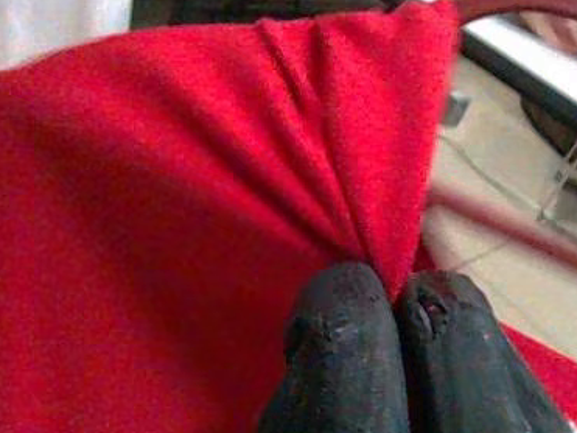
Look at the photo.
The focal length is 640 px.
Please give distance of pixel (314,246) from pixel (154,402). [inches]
1.7 in.
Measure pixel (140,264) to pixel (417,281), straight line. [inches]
2.1 in.
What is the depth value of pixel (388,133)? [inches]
4.1 in.
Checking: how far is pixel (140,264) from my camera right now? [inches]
4.6 in.
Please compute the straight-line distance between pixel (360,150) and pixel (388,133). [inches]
0.2 in.
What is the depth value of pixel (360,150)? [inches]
4.1 in.
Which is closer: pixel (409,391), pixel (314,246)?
Pixel (409,391).
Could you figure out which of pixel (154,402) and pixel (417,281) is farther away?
Pixel (154,402).
